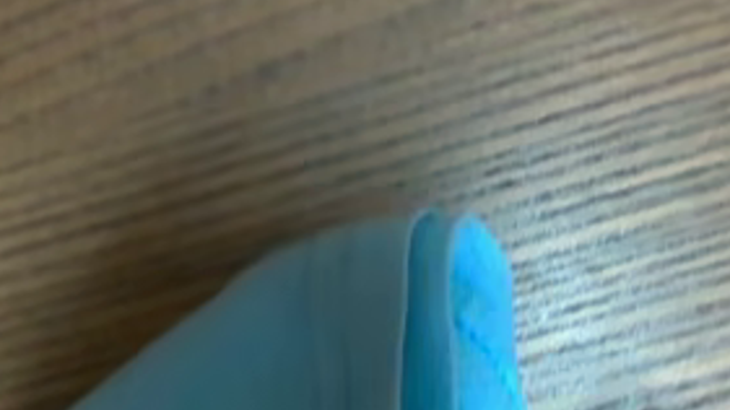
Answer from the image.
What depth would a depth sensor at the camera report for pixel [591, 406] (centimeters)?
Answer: About 12.9 centimeters
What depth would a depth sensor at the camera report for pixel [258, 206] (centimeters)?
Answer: About 13.4 centimeters
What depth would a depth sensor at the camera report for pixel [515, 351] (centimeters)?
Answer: About 13.0 centimeters
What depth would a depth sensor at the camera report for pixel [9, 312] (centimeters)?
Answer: About 13.3 centimeters
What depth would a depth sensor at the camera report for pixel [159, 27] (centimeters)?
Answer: About 13.9 centimeters
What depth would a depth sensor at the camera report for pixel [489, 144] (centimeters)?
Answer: About 13.5 centimeters
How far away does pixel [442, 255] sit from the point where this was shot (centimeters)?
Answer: About 12.2 centimeters
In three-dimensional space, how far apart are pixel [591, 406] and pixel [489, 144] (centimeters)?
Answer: About 4.3 centimeters
